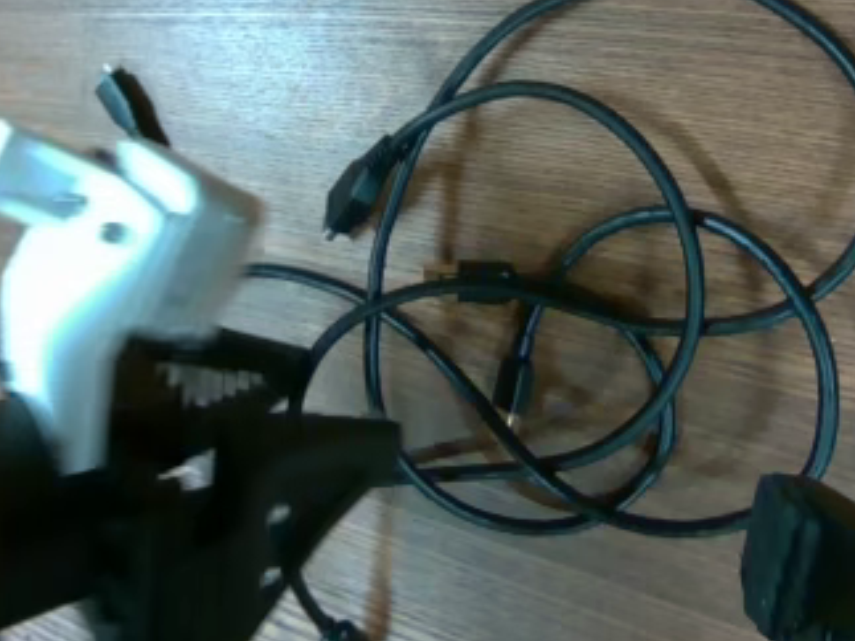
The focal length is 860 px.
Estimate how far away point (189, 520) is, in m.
0.214
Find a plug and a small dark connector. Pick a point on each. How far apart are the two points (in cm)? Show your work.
Plug: pixel (358, 186), depth ≈ 32.3 cm
Small dark connector: pixel (342, 639), depth ≈ 34.8 cm
Offset in the image plane ≈ 18.4 cm
Depth offset = 34.8 - 32.3 = 2.5 cm
Distance = √(offset in the image plane² + depth offset²) = √(18.4² + 2.5²) = 18.6 cm
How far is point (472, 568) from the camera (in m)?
0.326
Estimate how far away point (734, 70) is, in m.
0.280
